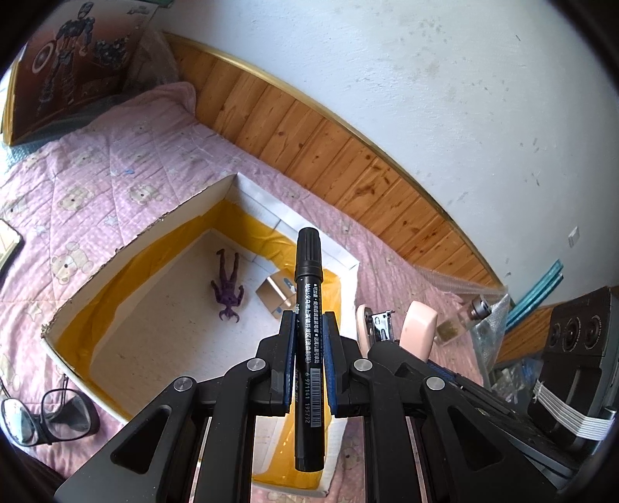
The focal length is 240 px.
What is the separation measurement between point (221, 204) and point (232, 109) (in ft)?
1.407

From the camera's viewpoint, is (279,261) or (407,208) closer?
(279,261)

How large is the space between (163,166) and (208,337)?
0.359 metres

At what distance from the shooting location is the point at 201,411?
6.3cm

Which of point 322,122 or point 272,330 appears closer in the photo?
point 272,330

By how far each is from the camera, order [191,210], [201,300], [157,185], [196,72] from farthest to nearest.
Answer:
[196,72] > [157,185] > [201,300] > [191,210]

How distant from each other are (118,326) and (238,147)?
1.974 feet

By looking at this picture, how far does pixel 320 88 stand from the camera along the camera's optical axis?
1.712ft

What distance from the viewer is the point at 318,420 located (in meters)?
0.090

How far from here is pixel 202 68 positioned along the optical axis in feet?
1.599

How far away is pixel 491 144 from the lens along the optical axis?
1.672 feet

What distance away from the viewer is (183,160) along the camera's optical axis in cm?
45.0

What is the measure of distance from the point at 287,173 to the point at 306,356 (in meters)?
0.648

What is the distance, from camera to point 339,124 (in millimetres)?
575

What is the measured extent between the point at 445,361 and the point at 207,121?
39.07 inches

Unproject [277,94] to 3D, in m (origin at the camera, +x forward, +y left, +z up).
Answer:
(0.538, 0.077, 0.437)

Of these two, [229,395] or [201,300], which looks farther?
[201,300]

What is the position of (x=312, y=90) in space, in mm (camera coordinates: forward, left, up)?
(527, -17, 443)

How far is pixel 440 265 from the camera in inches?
31.69

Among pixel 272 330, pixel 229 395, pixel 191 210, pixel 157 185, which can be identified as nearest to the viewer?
pixel 229 395

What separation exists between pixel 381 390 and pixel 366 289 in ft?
1.619

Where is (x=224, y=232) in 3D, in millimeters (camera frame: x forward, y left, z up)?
(366, 131, 39)

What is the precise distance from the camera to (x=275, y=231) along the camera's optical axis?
346 millimetres
